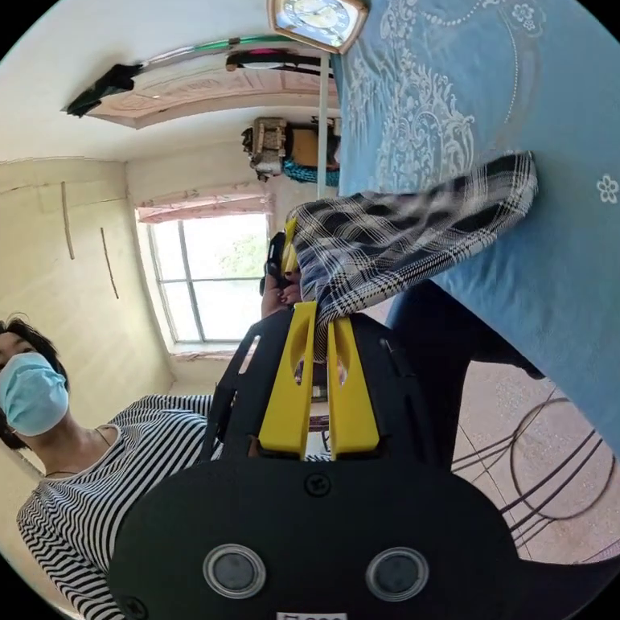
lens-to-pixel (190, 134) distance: 2.41 m.
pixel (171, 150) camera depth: 2.83 m.
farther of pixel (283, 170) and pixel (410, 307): Pixel (283, 170).
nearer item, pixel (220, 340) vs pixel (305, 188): Pixel (305, 188).
